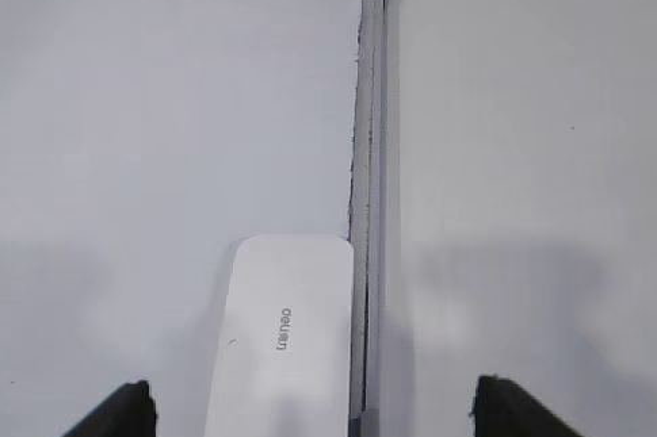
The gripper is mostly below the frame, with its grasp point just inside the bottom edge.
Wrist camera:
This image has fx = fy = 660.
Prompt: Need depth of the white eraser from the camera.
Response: 32.6 cm from the camera.

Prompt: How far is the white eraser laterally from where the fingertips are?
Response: It comes to 1.2 cm left.

